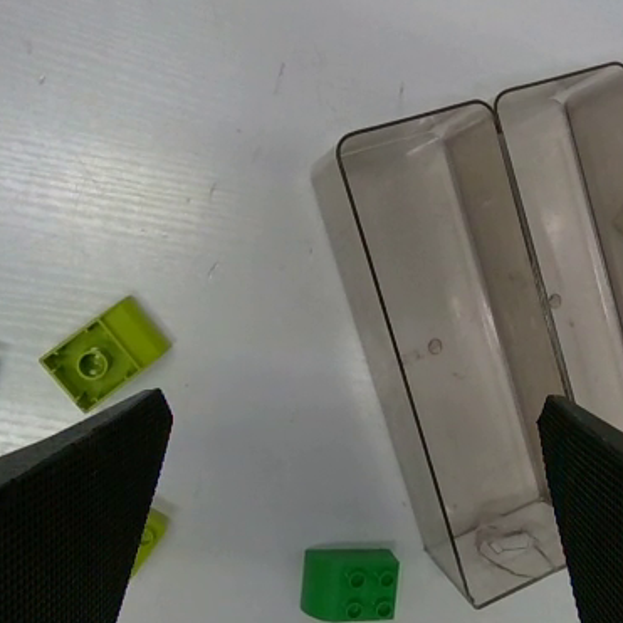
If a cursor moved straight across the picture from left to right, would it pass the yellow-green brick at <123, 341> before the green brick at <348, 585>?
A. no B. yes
B.
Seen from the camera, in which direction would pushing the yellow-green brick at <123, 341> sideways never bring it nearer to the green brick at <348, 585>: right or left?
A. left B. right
A.
